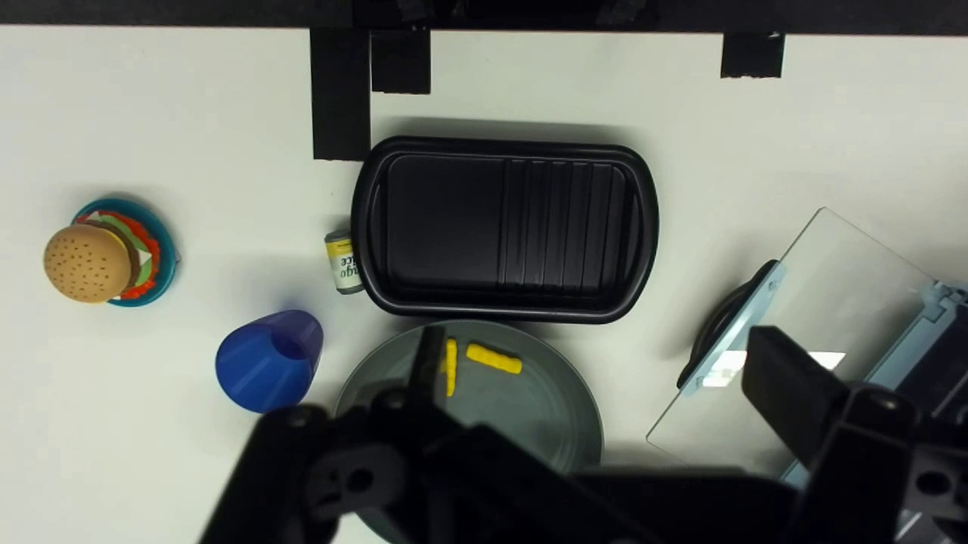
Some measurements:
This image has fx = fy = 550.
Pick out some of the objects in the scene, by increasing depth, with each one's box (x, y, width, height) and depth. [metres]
1. toy hamburger: [44, 199, 132, 108]; 0.457 m
2. black rectangular tray: [352, 137, 306, 186]; 0.499 m
3. yellow french fry: [466, 343, 57, 31]; 0.513 m
4. blue plastic cup: [216, 311, 107, 102]; 0.517 m
5. gray round plate: [337, 320, 266, 222]; 0.540 m

